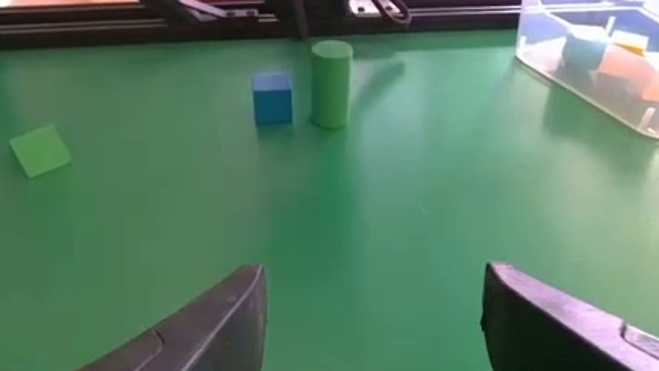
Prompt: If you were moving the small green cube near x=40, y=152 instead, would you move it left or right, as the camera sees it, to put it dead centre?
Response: Right

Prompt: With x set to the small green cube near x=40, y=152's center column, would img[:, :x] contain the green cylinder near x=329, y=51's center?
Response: No

